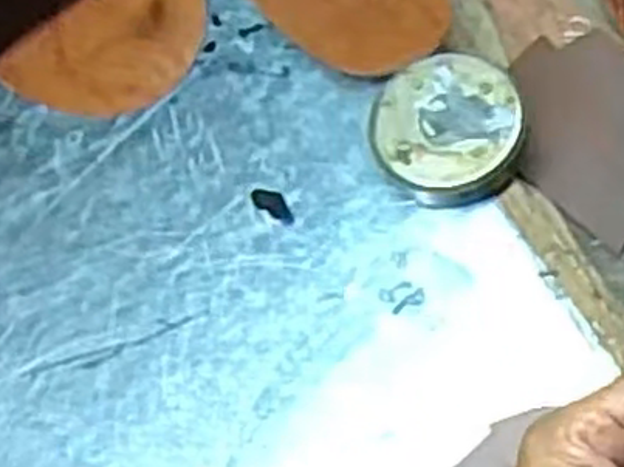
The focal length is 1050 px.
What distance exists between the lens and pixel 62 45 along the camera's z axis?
0.607 metres

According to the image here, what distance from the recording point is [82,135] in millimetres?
592

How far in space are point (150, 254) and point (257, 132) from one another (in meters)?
0.085

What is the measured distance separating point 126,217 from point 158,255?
0.099 ft

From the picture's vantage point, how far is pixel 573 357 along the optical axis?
0.472 meters

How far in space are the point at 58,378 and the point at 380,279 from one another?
16.5 cm

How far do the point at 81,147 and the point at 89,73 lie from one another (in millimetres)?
44

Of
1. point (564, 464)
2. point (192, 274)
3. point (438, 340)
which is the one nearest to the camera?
point (564, 464)

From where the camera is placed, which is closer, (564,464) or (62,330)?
(564,464)

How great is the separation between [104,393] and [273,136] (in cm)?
15.6

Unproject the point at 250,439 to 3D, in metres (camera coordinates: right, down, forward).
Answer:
(-0.028, 0.097, 0.501)

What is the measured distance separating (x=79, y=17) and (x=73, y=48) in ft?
0.060

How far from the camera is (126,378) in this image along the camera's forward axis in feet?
1.738

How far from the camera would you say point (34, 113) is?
1.984 feet

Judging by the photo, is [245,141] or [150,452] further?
[245,141]

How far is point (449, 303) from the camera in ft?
1.644

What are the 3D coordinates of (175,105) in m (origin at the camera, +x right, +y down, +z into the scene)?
(-0.073, -0.070, 0.586)

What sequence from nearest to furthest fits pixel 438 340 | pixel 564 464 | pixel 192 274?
pixel 564 464 < pixel 438 340 < pixel 192 274

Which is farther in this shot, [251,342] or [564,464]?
[251,342]

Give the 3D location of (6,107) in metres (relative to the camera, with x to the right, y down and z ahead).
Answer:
(-0.167, -0.070, 0.610)

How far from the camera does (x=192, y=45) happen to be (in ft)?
1.954

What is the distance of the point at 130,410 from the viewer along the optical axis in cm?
52.2

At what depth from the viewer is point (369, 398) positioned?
492 millimetres
